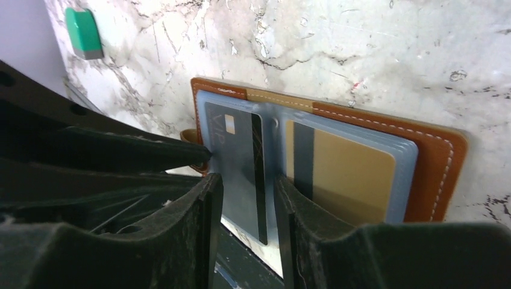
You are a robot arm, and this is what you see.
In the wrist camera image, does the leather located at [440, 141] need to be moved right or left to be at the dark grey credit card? Left
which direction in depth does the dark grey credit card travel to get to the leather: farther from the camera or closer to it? Closer
